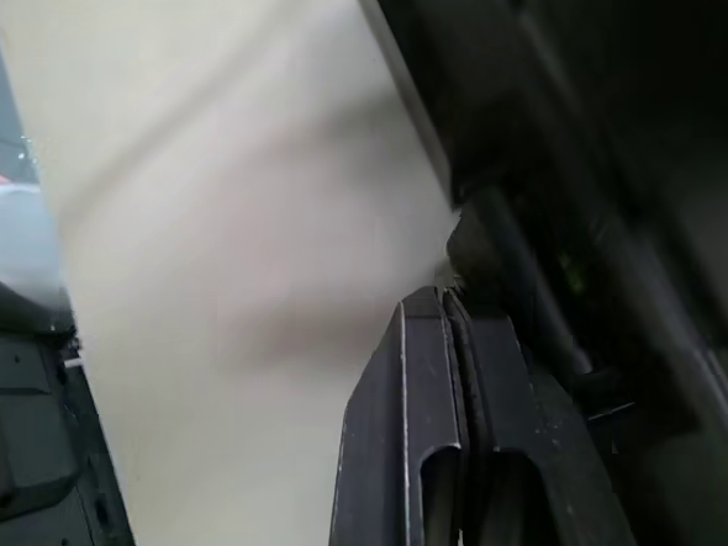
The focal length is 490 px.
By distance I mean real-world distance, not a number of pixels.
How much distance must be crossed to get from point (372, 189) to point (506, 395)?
0.208 feet

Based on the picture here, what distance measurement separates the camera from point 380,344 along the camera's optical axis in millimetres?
76

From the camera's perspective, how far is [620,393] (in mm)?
71

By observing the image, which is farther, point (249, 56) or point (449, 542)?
point (249, 56)

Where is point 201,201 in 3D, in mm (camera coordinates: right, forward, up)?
(-43, 128, 19)

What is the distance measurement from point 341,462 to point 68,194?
0.124m

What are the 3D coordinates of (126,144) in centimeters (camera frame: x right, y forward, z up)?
(-6.8, 14.0, 3.7)

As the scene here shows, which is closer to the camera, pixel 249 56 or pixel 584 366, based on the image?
pixel 584 366

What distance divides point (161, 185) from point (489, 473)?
0.113 meters

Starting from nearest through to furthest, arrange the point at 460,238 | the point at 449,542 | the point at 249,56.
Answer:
1. the point at 449,542
2. the point at 460,238
3. the point at 249,56

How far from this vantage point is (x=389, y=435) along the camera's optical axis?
0.061 metres

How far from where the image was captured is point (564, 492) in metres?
0.054

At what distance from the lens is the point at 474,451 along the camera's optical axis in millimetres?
60

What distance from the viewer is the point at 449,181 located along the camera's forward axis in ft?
0.309

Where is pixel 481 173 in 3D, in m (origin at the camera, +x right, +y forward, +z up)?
(0.021, 0.086, 0.018)

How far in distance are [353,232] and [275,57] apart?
55 mm

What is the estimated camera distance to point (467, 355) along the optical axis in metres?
0.069

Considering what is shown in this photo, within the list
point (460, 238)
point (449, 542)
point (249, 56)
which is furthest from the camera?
point (249, 56)

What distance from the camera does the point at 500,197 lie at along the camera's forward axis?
8.1 centimetres

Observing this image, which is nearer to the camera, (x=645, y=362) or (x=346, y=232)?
(x=645, y=362)

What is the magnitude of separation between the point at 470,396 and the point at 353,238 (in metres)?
0.056

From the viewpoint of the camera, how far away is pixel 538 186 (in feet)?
0.254
